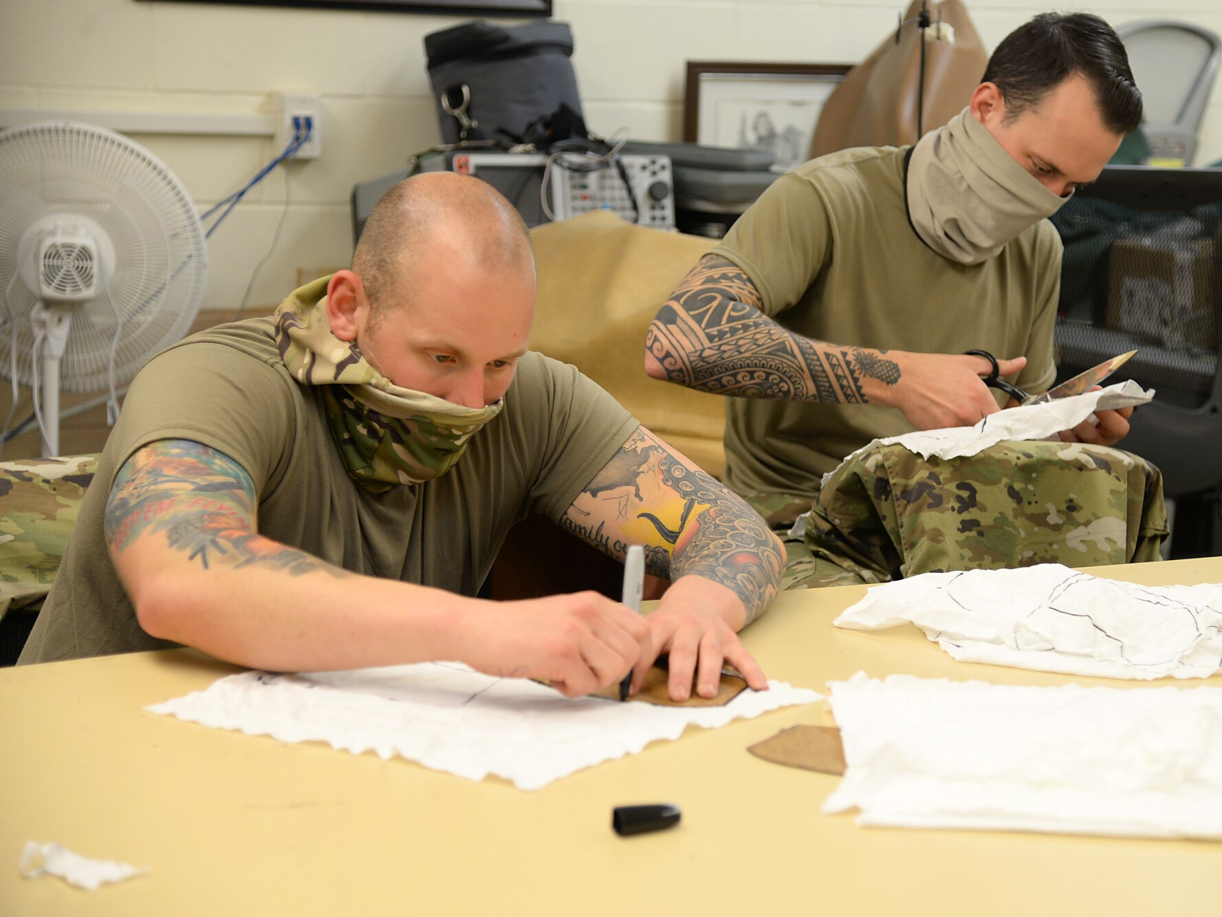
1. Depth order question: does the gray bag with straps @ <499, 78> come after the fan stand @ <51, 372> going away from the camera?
yes
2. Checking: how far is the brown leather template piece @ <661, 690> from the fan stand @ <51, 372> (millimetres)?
1335 mm
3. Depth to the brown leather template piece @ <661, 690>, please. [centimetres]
150.1 cm
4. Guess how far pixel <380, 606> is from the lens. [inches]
57.0 in
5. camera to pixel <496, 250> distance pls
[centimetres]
161.8 cm
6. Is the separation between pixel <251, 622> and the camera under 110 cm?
no
